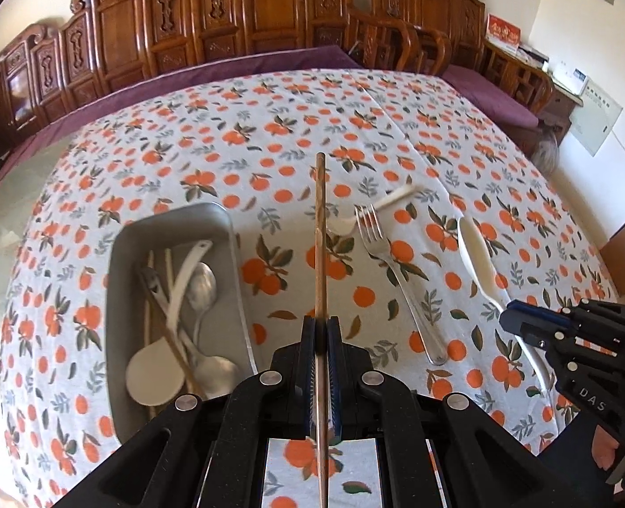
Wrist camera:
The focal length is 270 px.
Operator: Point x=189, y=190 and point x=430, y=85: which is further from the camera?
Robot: The farther one is point x=430, y=85.
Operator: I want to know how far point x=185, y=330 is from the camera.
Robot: Approximately 0.224 meters.
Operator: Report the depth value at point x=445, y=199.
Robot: Looks like 0.327 meters.
